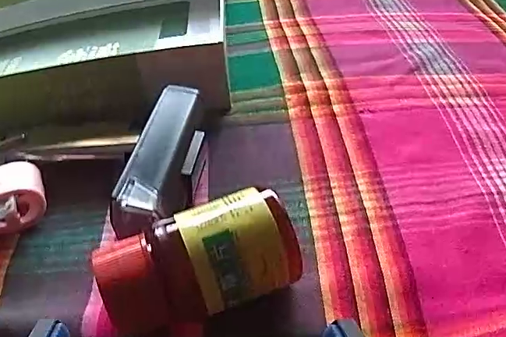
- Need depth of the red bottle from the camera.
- 12.8 cm.
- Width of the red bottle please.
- 3.0 cm.
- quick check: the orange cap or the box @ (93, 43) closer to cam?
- The orange cap.
